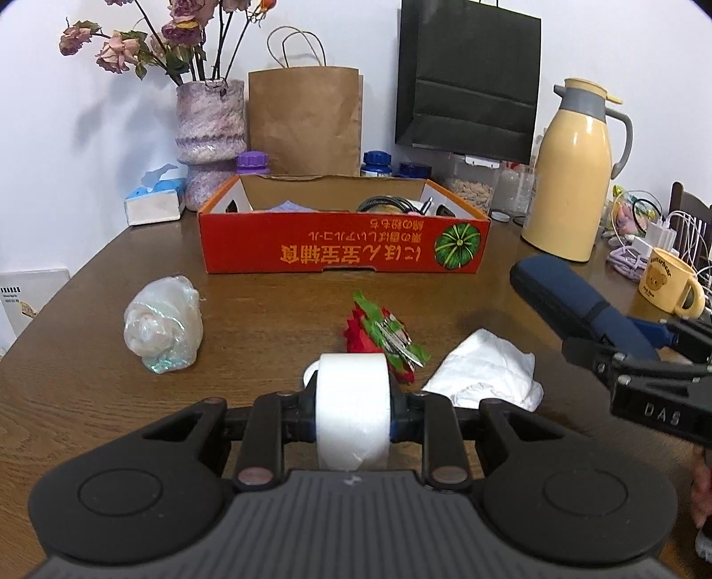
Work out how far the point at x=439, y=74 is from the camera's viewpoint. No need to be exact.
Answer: Roughly 47 cm
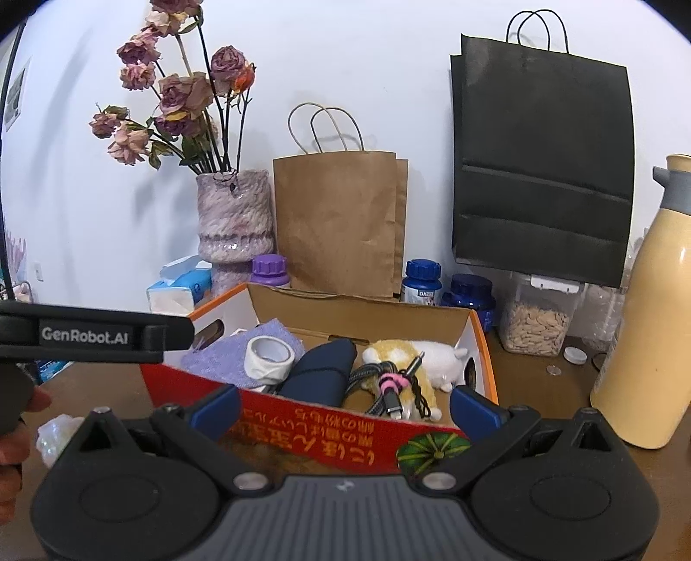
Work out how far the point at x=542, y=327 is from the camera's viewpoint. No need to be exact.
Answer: Roughly 40 cm
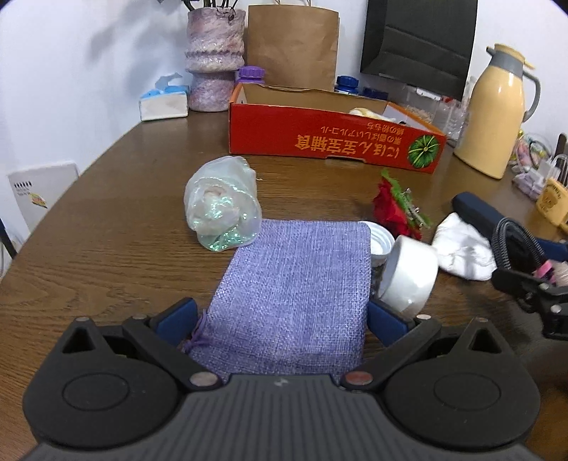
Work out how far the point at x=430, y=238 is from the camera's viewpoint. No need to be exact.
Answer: Roughly 24 cm
